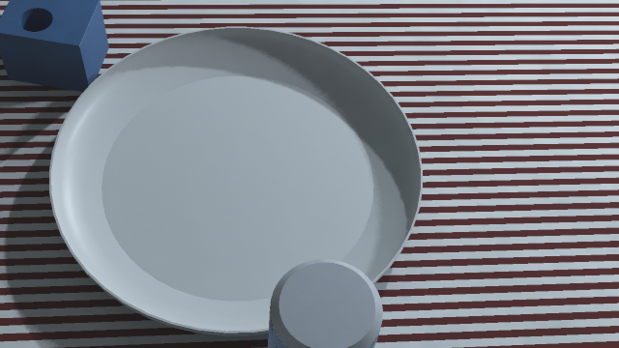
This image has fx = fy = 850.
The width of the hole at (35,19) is 2.3 cm.
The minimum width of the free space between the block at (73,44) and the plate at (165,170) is 1.1 cm.
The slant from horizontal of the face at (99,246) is 20°.
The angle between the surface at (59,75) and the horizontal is 90°.
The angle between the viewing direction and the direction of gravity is 35°.
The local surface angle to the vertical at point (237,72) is 76°.
